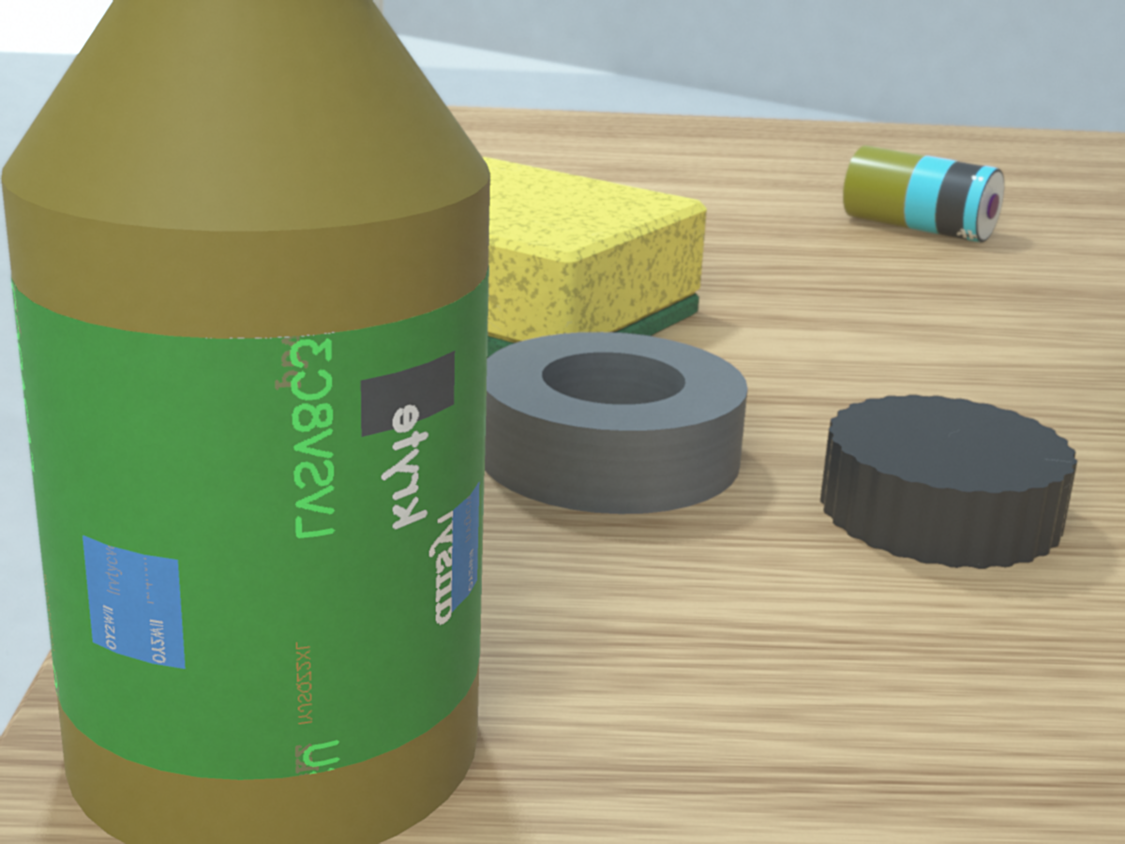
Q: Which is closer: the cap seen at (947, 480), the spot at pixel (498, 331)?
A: The nearer one is the cap seen at (947, 480).
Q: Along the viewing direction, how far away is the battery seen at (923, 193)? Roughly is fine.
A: It's roughly 508 mm from the lens.
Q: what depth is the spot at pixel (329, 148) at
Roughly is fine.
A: Roughly 172 mm.
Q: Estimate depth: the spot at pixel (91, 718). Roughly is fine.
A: 201 mm.
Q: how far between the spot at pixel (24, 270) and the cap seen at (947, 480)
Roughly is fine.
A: The distance is about 181 mm.
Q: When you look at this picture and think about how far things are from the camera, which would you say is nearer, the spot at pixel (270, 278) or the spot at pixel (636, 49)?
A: The spot at pixel (270, 278) is closest.
